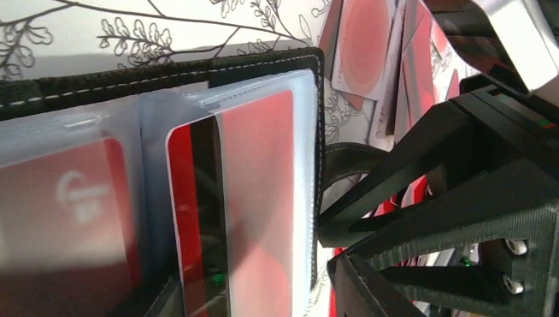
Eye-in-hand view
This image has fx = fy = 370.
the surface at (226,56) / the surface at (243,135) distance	26 millimetres
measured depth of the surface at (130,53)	78 millimetres
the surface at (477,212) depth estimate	122 millimetres
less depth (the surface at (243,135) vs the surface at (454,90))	the surface at (243,135)
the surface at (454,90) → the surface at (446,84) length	34 millimetres
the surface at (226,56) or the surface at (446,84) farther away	the surface at (446,84)
